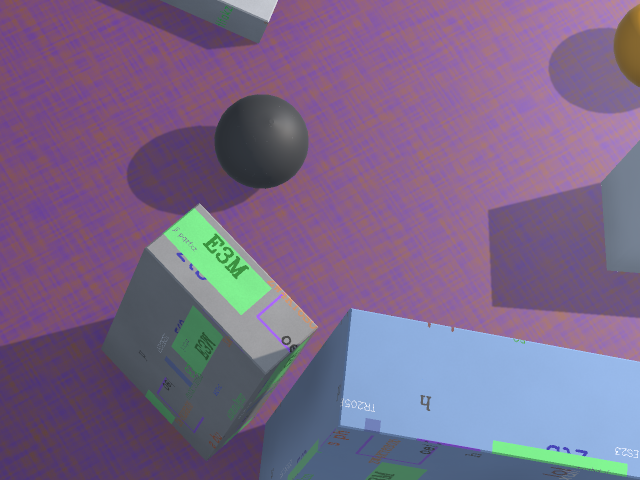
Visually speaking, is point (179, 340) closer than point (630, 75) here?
Yes

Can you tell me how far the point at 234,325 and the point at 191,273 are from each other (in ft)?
0.11

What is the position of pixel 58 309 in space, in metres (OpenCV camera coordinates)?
(-0.152, 0.040, 1.183)

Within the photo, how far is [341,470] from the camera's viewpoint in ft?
3.43

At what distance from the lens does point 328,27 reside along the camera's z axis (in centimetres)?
129.6

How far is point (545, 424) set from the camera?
1.01 metres

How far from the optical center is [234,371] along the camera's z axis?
105.2 cm

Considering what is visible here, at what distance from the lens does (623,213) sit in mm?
1258

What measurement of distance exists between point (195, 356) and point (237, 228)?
0.17 m

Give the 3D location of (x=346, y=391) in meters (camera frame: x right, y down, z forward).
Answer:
(0.013, 0.074, 0.990)

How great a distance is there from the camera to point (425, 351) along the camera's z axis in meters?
1.01

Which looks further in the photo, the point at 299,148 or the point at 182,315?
the point at 299,148

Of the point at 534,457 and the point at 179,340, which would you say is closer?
the point at 534,457

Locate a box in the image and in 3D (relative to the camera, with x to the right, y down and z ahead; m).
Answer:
(205, 331), at (-0.059, 0.047, 1.046)

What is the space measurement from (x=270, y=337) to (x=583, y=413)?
16.2 cm

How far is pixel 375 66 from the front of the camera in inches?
50.92

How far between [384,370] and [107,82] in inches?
13.18

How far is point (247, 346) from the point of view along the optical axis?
1.03 metres
